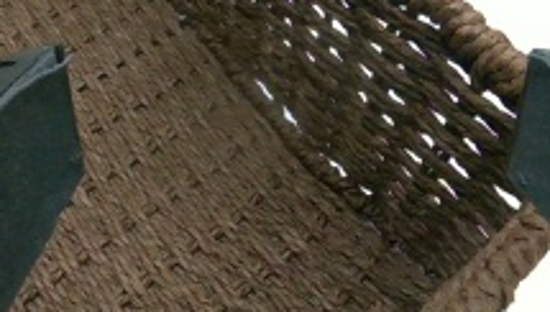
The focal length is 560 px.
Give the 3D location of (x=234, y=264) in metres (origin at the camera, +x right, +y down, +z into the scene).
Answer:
(-0.017, 0.044, 0.226)

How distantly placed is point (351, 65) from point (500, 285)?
10.1 cm

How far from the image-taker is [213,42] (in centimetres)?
27.6

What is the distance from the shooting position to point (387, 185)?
0.214m

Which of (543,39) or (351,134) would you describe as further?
(543,39)

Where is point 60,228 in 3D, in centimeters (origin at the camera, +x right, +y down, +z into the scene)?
(-8.9, 3.0, 22.8)

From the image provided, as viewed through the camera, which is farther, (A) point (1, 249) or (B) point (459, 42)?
(B) point (459, 42)

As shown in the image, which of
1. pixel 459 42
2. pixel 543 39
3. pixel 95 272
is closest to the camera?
pixel 459 42

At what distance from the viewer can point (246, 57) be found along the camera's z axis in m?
0.256

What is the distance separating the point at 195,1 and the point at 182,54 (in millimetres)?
28

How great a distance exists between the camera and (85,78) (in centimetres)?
27.0

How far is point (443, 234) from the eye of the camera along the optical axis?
0.201 meters

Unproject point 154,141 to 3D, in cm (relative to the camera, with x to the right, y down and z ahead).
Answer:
(-5.5, -0.7, 25.3)

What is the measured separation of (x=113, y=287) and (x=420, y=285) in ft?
0.397

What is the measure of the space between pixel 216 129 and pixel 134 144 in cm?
3.8

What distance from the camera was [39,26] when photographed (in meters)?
0.285

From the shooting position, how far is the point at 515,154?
0.101 m

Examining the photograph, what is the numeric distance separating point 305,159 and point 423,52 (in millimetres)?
101

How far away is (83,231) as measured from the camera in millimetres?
229

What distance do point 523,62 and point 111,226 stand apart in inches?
6.64

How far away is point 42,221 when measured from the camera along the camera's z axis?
0.288 ft

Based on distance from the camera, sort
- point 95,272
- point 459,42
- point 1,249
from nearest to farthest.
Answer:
point 1,249 → point 459,42 → point 95,272

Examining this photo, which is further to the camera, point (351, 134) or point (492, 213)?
point (351, 134)
